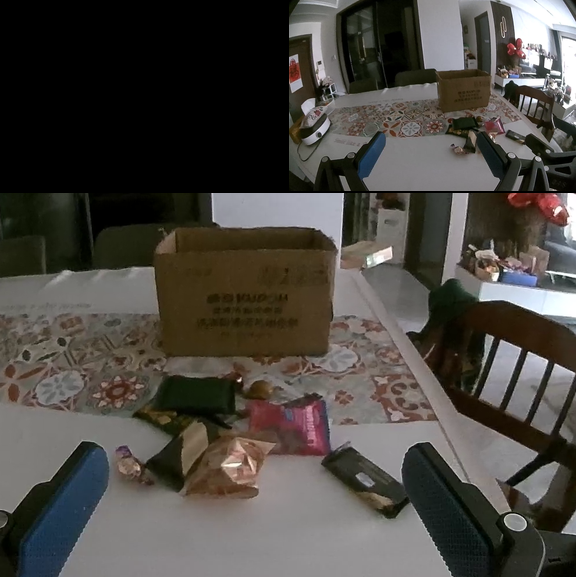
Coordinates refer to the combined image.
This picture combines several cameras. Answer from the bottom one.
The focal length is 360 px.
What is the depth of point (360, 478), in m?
0.29
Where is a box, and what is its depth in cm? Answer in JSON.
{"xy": [244, 292], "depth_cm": 45.2}
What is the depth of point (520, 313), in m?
0.48
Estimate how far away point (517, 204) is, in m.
1.99
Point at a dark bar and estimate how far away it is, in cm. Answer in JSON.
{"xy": [364, 484], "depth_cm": 28.4}
